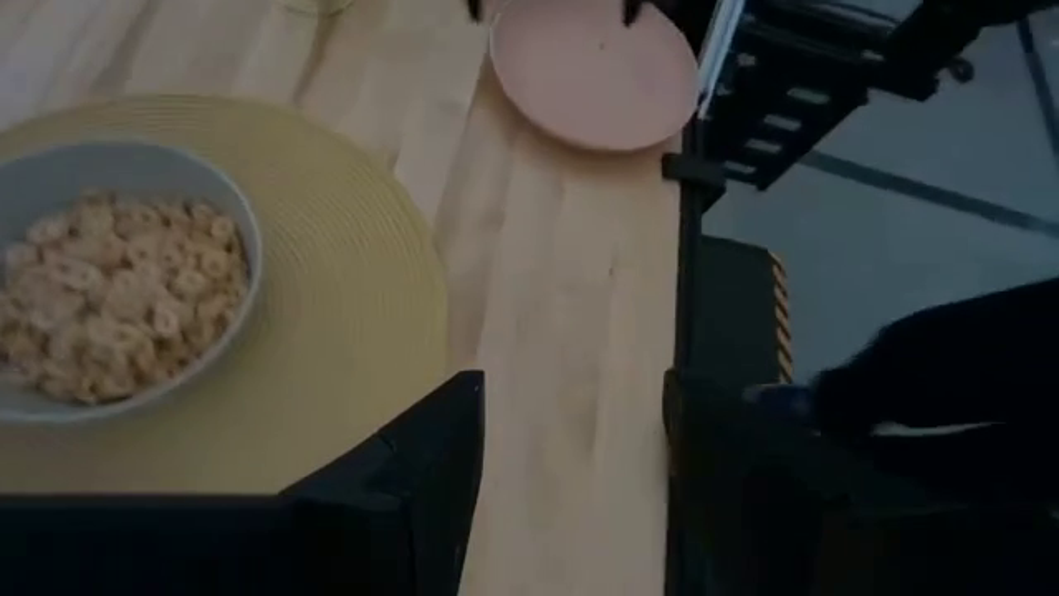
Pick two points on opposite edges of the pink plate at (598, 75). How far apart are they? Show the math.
Actual size ≈ 18.9 cm
Edges: (498, 75), (695, 75)
Size in pixels = 695 - 498 = 197 px
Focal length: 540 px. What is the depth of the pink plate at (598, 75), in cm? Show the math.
Distance = focal length · actual size / size in pixels = 540 · 18.9 / 197 = 51.8 cm
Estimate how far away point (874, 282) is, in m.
1.56
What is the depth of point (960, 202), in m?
1.83
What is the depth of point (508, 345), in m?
0.40
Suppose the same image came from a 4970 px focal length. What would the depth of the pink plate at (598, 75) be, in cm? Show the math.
Distance = focal length · actual size / size in pixels = 4970 · 18.9 / 197 = 476.8 cm
